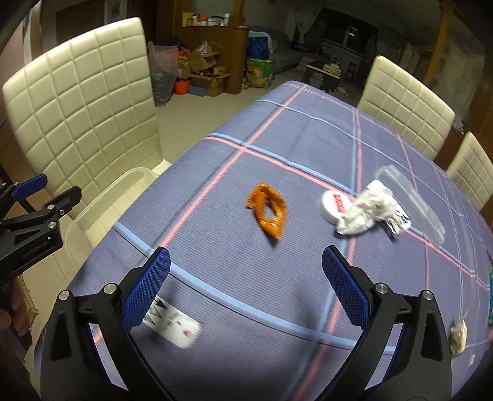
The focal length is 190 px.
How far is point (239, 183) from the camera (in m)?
0.201
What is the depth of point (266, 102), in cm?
33.8
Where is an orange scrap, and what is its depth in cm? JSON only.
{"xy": [264, 195], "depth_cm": 17.4}
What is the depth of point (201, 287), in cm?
13.3
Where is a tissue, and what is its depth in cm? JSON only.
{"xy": [373, 205], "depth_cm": 16.2}
